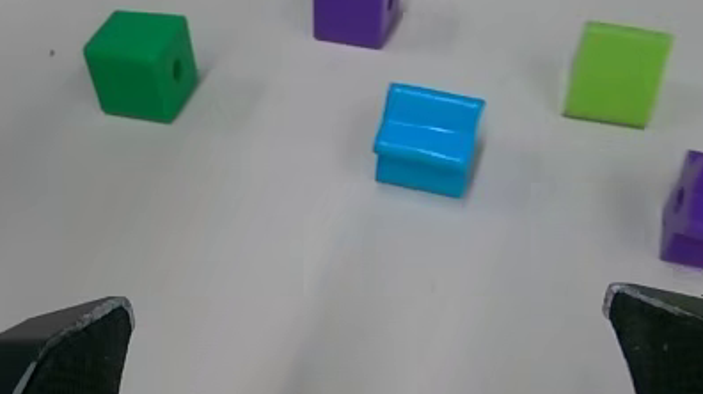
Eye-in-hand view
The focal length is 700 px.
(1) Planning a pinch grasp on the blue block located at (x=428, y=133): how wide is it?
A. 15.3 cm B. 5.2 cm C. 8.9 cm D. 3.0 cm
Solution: D.
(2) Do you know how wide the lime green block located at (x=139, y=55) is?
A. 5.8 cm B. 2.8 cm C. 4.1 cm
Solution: C.
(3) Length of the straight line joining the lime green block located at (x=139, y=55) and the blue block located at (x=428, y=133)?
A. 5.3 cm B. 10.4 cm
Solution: B.
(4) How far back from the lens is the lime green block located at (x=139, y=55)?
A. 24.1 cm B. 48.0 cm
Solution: A.
